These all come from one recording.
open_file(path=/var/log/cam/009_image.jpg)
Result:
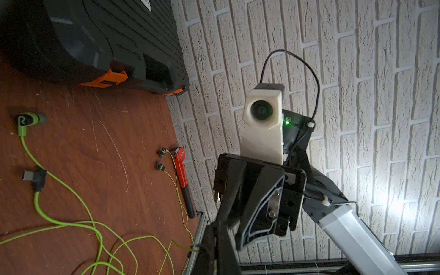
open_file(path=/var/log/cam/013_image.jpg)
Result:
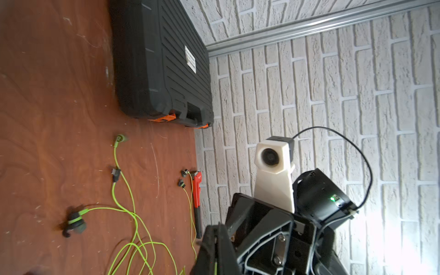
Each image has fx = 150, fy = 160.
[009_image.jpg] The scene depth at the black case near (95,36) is 16 cm.
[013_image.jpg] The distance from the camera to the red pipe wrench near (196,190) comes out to 55 cm.
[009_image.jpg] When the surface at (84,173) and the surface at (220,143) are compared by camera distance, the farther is the surface at (220,143).
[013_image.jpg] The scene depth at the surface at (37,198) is 16 cm.
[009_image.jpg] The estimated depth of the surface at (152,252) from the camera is 30 cm.
